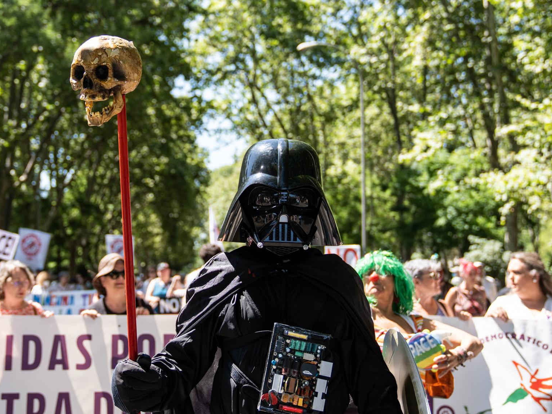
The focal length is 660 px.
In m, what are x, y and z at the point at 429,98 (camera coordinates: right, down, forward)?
(4.91, -3.48, 21.09)

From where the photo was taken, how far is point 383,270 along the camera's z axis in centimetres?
414

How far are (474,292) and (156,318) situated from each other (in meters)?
3.89

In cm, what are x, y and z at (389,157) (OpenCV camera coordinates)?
(546, -236, 3157)

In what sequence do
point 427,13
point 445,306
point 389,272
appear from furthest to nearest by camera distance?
point 427,13
point 445,306
point 389,272

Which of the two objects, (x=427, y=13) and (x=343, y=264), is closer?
(x=343, y=264)

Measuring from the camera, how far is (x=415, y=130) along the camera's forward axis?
16.8 meters

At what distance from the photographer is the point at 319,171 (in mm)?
2694

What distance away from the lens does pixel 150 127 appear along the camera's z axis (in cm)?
2135

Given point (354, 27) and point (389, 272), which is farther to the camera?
point (354, 27)

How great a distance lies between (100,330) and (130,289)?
315 cm

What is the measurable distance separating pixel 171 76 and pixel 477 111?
9198 mm

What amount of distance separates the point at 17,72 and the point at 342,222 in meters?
13.7

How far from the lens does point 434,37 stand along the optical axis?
16.2 m

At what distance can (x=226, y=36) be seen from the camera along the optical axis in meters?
25.4

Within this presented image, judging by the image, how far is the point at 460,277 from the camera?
8.98 meters

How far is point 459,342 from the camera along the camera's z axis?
4.40 metres

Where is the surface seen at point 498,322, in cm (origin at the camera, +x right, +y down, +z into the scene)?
(180, 93, 533)

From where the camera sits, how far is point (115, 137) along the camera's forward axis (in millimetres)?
22341

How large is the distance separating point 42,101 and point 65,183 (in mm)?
4630

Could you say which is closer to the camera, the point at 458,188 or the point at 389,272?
the point at 389,272

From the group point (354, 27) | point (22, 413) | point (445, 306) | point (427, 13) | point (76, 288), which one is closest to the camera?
point (22, 413)

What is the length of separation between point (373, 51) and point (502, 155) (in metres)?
6.75
